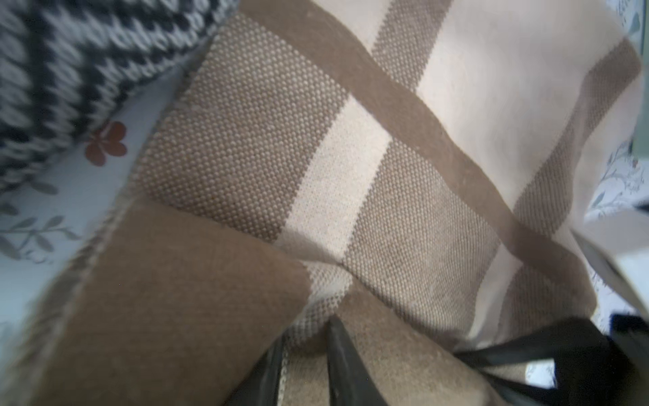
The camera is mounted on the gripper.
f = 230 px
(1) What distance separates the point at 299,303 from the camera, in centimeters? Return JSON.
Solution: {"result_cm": 7.9}
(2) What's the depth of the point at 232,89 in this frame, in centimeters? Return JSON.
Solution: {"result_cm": 8.3}
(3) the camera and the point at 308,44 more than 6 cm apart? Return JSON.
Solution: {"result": true}
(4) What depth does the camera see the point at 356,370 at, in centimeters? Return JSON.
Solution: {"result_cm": 6.5}
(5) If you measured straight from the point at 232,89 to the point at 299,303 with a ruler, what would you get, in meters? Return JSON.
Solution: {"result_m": 0.076}
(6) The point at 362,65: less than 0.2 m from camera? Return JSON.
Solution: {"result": true}
